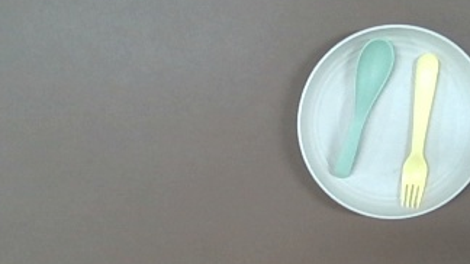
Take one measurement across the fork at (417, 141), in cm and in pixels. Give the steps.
True size: about 16.3 cm
Edges: (411, 208), (427, 54)
Apparent size = sqrt((427 - 411)^2 + (208 - 54)^2) = 155 px
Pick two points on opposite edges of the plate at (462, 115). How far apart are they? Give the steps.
True size: about 20.2 cm
Edges: (394, 25), (394, 218)
Apparent size = 218 - 25 = 193 px
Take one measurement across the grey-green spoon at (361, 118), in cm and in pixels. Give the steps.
True size: about 14.5 cm
Edges: (347, 176), (381, 39)
Apparent size = sqrt((381 - 347)^2 + (176 - 39)^2) = 141 px
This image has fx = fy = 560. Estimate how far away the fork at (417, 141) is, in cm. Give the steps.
Depth = focal length * true size / apparent size = 560 * 16.3 / 155 = 58.9 cm
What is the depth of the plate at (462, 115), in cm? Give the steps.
Depth = focal length * true size / apparent size = 560 * 20.2 / 193 = 58.6 cm
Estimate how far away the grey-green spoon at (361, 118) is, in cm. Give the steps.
Depth = focal length * true size / apparent size = 560 * 14.5 / 141 = 57.6 cm
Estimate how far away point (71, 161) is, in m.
0.614
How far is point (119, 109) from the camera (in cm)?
60.2
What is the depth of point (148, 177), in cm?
61.6
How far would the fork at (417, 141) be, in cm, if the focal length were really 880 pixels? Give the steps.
Depth = focal length * true size / apparent size = 880 * 16.3 / 155 = 92.5 cm
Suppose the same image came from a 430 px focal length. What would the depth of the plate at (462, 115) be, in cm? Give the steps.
Depth = focal length * true size / apparent size = 430 * 20.2 / 193 = 45.0 cm
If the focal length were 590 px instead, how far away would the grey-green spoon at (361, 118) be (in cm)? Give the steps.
Depth = focal length * true size / apparent size = 590 * 14.5 / 141 = 60.7 cm
